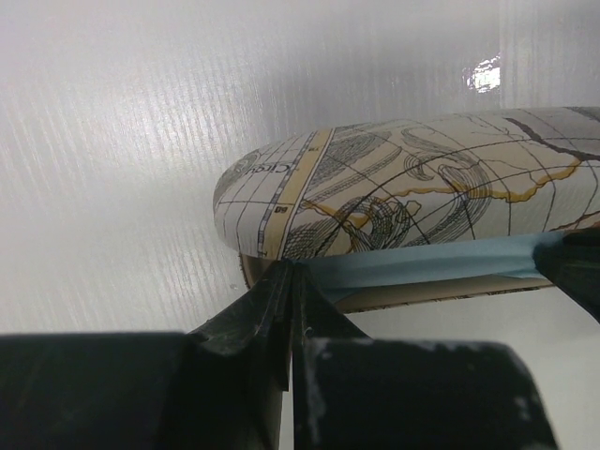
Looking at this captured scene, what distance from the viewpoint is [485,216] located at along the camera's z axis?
0.084 meters

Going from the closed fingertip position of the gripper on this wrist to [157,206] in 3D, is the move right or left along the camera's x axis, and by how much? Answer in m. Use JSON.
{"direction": "left", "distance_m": 0.057}

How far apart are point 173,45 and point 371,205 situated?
0.336ft

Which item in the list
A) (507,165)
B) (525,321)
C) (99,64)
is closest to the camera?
(507,165)

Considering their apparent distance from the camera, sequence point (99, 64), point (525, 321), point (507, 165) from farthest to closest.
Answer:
point (525, 321) → point (99, 64) → point (507, 165)

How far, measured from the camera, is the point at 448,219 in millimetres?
85

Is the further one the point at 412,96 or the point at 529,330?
the point at 529,330

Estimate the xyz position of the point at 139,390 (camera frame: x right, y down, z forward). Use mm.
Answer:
(-14, 13, 30)

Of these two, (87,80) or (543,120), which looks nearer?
(543,120)

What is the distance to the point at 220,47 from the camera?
0.136m

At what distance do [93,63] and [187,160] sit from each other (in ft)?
0.160

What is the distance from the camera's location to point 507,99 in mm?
147

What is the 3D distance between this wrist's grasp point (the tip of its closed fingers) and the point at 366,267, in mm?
29

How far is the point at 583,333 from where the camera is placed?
0.180 metres

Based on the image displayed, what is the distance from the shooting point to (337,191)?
0.093 m

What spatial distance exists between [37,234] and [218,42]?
10.9 centimetres

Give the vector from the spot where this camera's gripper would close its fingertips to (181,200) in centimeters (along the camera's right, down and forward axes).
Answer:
(-4.7, -2.8, 0.1)

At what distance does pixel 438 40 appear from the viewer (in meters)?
0.139

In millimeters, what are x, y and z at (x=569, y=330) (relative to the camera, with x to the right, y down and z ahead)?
(130, 50, 179)

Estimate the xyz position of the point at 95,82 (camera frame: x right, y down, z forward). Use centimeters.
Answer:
(-8.0, -5.6, 13.6)

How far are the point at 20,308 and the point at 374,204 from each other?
167mm

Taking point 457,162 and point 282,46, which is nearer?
point 457,162

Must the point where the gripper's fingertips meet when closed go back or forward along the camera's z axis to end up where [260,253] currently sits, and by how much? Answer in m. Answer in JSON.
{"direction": "back", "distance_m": 0.054}

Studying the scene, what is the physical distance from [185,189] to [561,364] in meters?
0.202

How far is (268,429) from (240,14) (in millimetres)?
135

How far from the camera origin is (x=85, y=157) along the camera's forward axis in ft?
0.471

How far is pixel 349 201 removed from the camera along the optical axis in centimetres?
8.9
